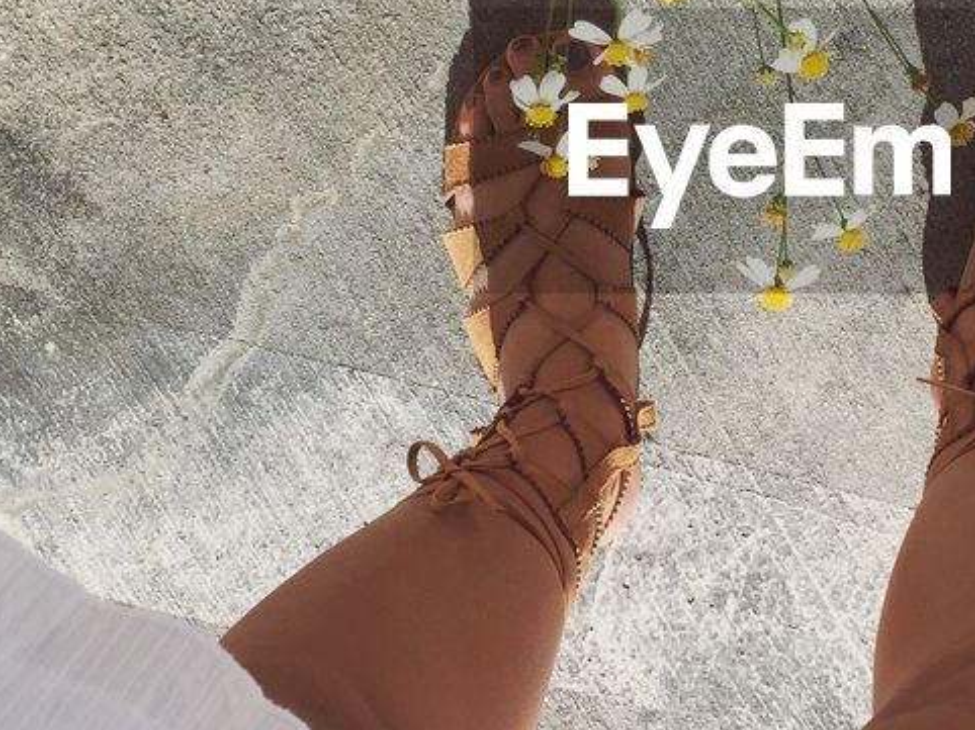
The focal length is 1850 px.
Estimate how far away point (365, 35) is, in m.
0.869
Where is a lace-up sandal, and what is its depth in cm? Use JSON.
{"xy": [543, 324], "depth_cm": 84.0}
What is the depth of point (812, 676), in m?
0.899
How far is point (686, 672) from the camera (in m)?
0.904
